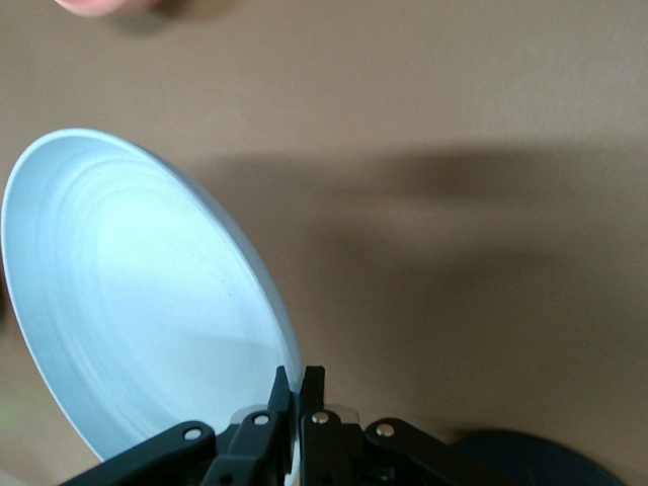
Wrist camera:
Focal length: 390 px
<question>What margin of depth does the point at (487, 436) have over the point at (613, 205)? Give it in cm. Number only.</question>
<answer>5.2</answer>
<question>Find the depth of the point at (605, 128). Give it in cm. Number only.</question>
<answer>20.2</answer>
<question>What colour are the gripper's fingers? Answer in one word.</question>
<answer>Black</answer>
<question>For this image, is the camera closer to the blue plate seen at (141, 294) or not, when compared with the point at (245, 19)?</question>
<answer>Yes</answer>
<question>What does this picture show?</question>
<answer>A black robot gripper holds a pale blue plate by its edge above a plain brownish surface with soft shadows on it.</answer>
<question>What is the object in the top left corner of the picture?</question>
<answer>It is a rounded pink object that is only partly in view.</answer>
